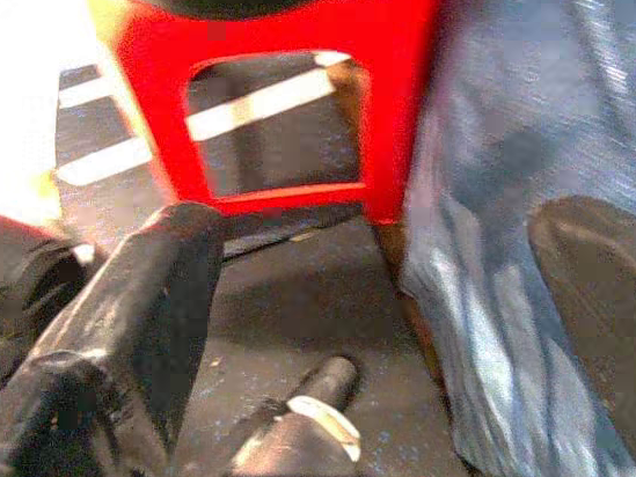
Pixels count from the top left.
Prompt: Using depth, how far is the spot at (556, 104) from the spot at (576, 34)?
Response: 3.5 cm

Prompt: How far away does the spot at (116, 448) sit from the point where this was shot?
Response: 6.2 cm

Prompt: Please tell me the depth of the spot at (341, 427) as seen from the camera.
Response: 28.8 cm

